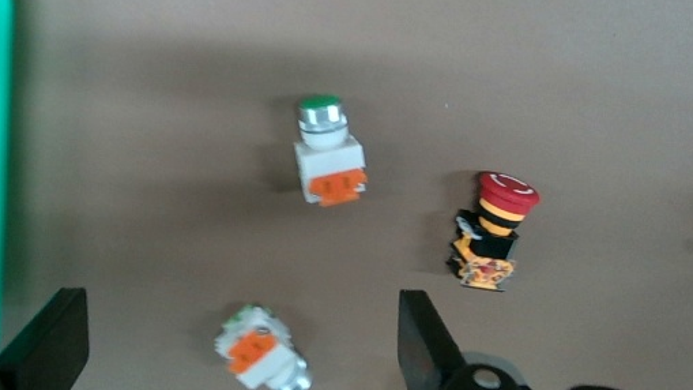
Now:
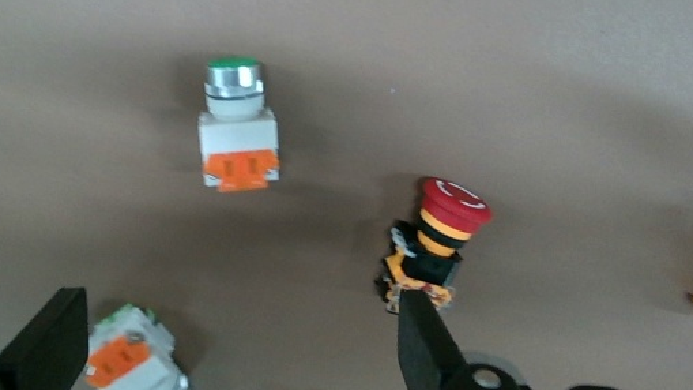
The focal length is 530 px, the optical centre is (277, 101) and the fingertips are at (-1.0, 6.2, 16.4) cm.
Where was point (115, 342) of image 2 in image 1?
[247, 337]
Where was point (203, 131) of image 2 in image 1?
[303, 160]
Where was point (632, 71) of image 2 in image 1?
[642, 66]
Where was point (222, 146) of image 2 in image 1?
[321, 171]
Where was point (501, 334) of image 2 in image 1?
[558, 295]
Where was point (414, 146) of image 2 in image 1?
[468, 147]
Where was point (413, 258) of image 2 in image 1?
[479, 240]
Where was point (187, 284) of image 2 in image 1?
[294, 282]
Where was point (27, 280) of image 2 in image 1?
[167, 293]
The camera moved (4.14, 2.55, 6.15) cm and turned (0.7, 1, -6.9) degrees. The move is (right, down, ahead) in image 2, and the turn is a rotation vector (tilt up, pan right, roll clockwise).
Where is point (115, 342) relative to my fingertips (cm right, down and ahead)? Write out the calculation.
Same point in image 1: (247, 337)
Lens distortion: small
Corrected for the turn = (247, 337) rotated by (-0.7, -1, 6.9) degrees = (209, 339)
Disparity in x = 209 - 115 = 94 px
Pixels from centre = 209 - 277 = -68 px
Depth = (focal length * move right - pixels from centre * move ahead) / disparity = (530 * 4.14 - (-68) * 6.15) / 94 = (2194.2 - (-418.2)) / 94 = 2612.4 / 94 = 27.8 cm
Right of the camera: about -8.6 cm
Down from the camera: about 12.8 cm
Offset = (right, down, depth) - fingertips = (-8.6, 12.8, 27.8) - (-1.0, 6.2, 16.4) = (-7.6, 6.6, 11.4) cm
If I closed now, would that point be between the fingertips? no
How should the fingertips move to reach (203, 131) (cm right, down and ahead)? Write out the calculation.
Same point in image 1: (303, 160)
Lens distortion: small
Corrected for the turn = (303, 160) rotated by (-0.7, -1, 6.9) degrees = (286, 169)
Disparity in x = 286 - 203 = 83 px
Pixels from centre = 286 - 277 = 9 px
Depth = (focal length * move right - pixels from centre * move ahead) / disparity = (530 * 4.14 - 9 * 6.15) / 83 = (2194.2 - 55.35) / 83 = 2138.85 / 83 = 25.8 cm
Right of the camera = (x - centre x) * depth / focal length = (203 - 277) * 25.8 / 530 = -3.6 cm
Down from the camera = (y - centre y) * depth / focal length = (131 - 101) * 25.8 / 530 = 1.5 cm
Offset = (right, down, depth) - fingertips = (-3.6, 1.5, 25.8) - (-1.0, 6.2, 16.4) = (-2.6, -4.7, 9.4) cm
If I closed now, would that point be between the fingertips? no
